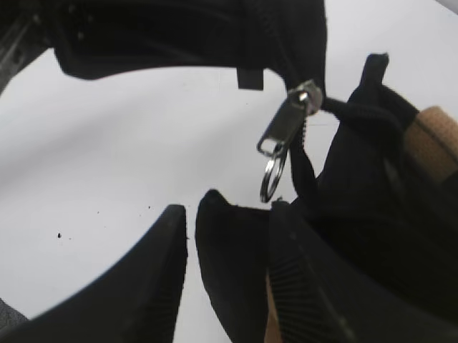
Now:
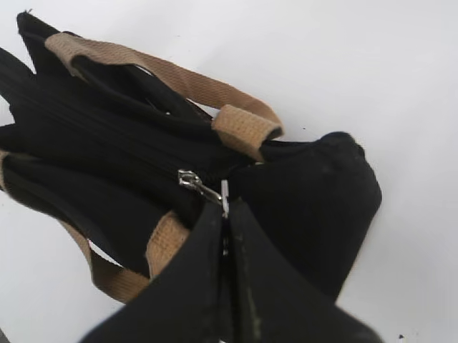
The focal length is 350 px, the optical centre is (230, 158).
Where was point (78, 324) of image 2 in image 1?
out of view
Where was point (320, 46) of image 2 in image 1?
out of view
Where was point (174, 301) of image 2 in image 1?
on the gripper
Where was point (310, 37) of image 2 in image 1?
out of view
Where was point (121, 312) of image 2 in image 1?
on the gripper
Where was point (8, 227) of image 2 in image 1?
[100, 229]
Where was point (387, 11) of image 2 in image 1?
out of view
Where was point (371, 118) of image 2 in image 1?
out of view
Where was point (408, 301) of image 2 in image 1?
out of view
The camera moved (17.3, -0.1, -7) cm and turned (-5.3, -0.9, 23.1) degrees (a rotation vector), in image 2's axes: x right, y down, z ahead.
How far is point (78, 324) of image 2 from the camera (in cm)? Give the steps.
Match in image 1: out of view, so can't triangulate
Depth by eye ≈ 35.7 cm
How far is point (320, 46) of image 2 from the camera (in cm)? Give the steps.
Match in image 1: out of view, so can't triangulate
Depth by eye ≈ 35.3 cm
